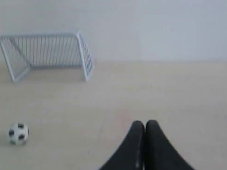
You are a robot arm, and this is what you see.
1. Along the approach direction, how far must the gripper still advance to reach the ball seen at (19, 133)?
A) 165 millimetres B) 373 millimetres C) 109 millimetres D) 248 millimetres
D
2. Is the ball seen at (19, 133) further left than the gripper is?
A) No B) Yes
B
